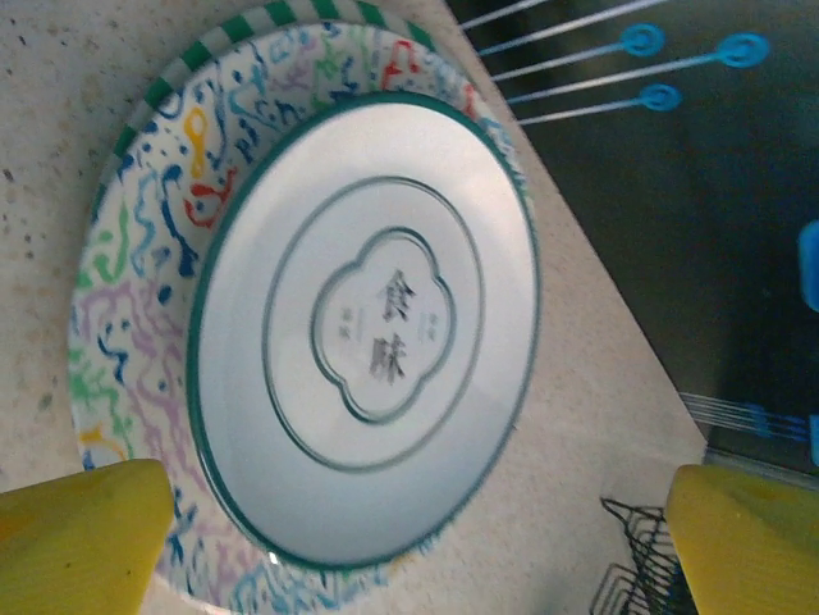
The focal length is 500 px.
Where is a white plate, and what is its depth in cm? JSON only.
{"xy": [362, 338], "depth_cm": 22.2}
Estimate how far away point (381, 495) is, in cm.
23.5
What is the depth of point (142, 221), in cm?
14.9
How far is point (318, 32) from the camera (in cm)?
18.3
